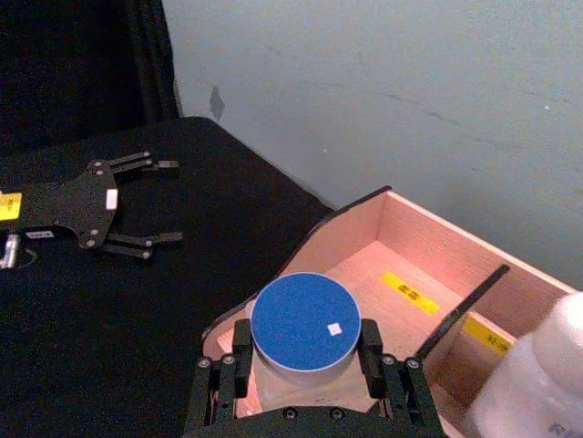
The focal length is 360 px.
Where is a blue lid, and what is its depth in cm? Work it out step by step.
Location: (302, 322)
Endpoints: (250, 322), (361, 322)
Span in the image = 361 - 250 = 111 px
True span ≈ 4.5 cm
Distance from the camera = focal length * true span / span in the image = 360 * 4.5 / 111 = 14.6 cm
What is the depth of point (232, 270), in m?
0.422
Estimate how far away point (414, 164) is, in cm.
37.8
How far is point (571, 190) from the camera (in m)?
0.265
